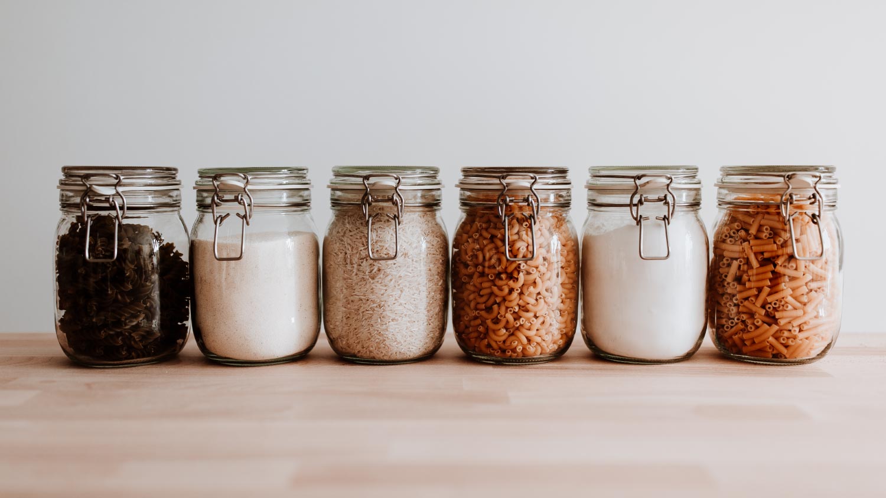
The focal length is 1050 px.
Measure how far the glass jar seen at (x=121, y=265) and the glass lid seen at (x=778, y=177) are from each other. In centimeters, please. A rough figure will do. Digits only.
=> 56
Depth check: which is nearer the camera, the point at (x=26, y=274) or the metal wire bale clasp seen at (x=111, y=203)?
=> metal wire bale clasp seen at (x=111, y=203)
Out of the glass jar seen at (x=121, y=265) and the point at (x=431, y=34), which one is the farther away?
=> point at (x=431, y=34)
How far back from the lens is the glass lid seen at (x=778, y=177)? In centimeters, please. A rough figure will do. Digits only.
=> 89
